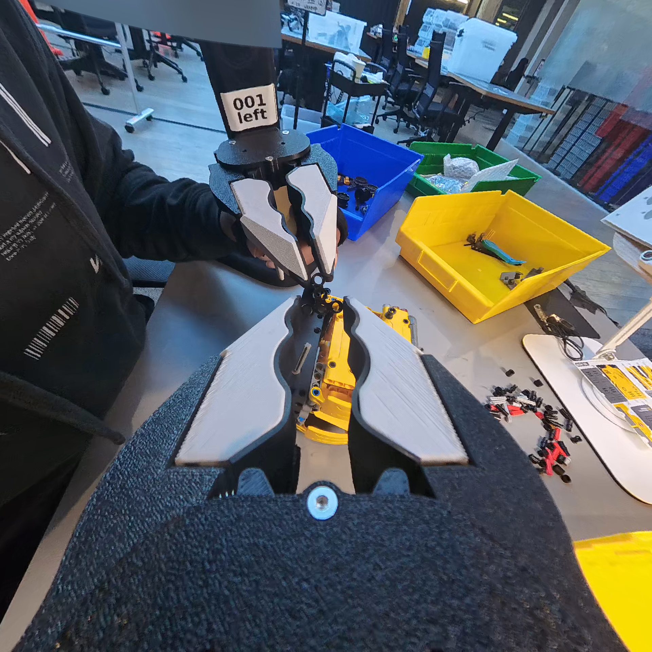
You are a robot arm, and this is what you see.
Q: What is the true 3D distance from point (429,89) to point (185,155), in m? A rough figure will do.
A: ~2.6 metres
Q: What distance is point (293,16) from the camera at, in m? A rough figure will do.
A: ~2.5 metres
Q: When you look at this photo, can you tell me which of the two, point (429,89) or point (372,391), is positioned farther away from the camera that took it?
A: Point (429,89)
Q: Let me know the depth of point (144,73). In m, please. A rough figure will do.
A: ~3.3 metres
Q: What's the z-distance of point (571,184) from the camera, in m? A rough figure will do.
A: ~4.0 metres
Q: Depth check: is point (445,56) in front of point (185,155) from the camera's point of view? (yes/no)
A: No
